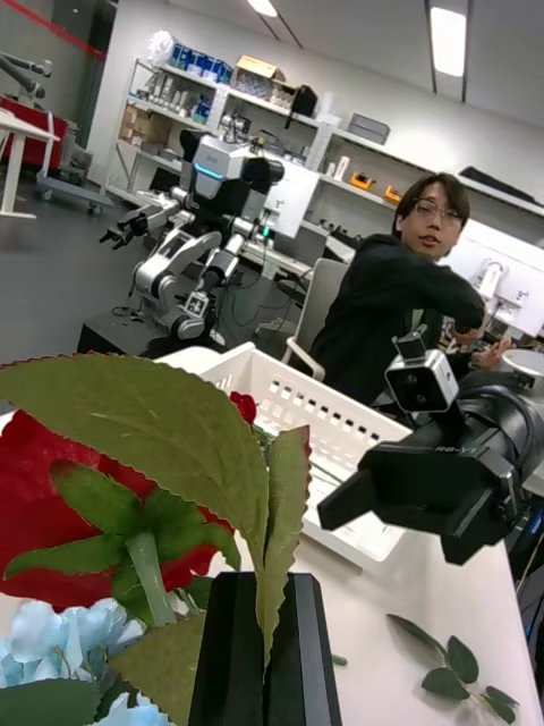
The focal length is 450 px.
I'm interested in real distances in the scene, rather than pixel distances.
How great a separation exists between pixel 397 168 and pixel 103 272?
144.09 inches

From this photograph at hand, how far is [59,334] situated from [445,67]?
4383mm

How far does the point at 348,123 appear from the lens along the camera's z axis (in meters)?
5.342

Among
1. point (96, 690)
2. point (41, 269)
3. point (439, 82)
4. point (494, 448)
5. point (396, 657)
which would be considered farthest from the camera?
point (439, 82)

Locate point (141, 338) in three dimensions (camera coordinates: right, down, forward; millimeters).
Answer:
(-669, -129, 2315)

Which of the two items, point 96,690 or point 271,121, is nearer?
point 96,690

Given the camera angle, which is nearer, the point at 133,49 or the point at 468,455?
the point at 468,455

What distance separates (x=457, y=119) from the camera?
502.2 centimetres

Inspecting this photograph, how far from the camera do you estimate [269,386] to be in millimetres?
823

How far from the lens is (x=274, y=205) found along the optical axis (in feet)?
9.303

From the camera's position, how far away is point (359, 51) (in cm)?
485.0

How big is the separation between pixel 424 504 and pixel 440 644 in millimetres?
298

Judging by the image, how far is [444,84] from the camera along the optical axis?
4.737 metres

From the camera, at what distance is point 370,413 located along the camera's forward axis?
777mm

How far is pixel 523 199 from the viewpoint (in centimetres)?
491.7

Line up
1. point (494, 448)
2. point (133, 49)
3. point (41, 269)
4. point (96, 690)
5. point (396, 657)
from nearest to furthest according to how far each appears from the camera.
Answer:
point (96, 690), point (494, 448), point (396, 657), point (41, 269), point (133, 49)

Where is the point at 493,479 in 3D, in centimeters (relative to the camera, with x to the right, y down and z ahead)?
(14.9, 7.7, 29.3)

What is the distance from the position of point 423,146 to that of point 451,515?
5779 millimetres

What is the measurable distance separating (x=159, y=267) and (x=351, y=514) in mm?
1848

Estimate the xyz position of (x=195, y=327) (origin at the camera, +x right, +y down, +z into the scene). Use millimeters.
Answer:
(-390, -190, 2349)

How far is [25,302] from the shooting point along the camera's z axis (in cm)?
262.5

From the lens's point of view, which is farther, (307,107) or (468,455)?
(307,107)

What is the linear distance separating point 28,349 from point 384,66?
495.3cm
